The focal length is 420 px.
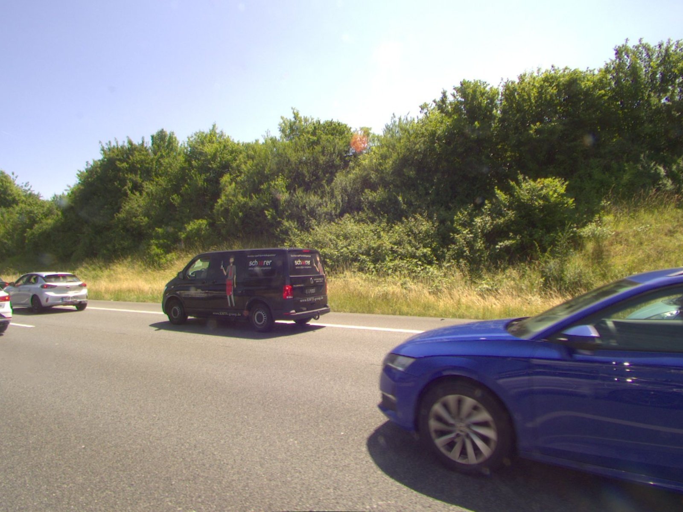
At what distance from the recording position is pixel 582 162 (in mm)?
21527

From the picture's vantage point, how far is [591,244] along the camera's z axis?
16.7 metres

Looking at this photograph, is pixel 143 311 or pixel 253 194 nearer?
pixel 143 311

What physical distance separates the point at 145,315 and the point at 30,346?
18.5 ft

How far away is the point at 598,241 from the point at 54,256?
39771 mm

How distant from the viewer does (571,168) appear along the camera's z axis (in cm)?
2117

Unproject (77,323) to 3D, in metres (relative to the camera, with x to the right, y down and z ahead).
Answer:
(-7.40, 1.82, 11.38)

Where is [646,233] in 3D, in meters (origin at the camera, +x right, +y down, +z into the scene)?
(11.51, -0.81, 16.46)

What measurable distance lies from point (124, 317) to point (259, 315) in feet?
19.7

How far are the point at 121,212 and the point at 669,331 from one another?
122 ft

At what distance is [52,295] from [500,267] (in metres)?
16.7

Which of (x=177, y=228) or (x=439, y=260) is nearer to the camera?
(x=439, y=260)

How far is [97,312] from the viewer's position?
14.5 meters

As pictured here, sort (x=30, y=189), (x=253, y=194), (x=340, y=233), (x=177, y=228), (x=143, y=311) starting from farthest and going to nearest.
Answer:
1. (x=30, y=189)
2. (x=177, y=228)
3. (x=253, y=194)
4. (x=340, y=233)
5. (x=143, y=311)

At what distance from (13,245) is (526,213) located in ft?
165

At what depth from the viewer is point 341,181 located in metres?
26.8

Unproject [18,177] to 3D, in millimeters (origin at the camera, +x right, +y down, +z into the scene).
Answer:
(-45490, -10700, 57141)

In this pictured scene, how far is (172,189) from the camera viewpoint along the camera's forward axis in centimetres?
3416

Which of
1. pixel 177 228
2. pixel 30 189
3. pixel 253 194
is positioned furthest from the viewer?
pixel 30 189

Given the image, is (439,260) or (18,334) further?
(439,260)

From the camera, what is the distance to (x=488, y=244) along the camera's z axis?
697 inches

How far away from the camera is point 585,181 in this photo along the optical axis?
20545mm

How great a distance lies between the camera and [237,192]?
28978 mm
